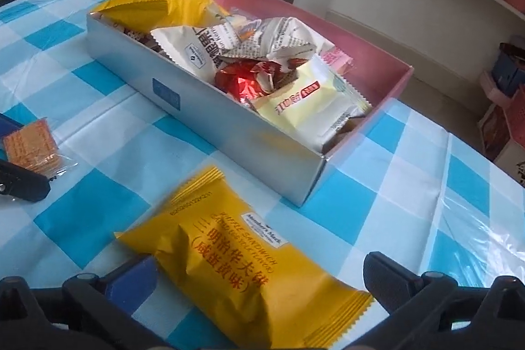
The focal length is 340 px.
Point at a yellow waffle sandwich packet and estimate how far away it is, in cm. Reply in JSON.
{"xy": [251, 281], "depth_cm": 12.0}
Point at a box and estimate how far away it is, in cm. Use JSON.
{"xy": [291, 169], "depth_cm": 19.9}
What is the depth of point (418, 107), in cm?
100.0
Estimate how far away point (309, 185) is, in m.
0.198
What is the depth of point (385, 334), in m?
0.062
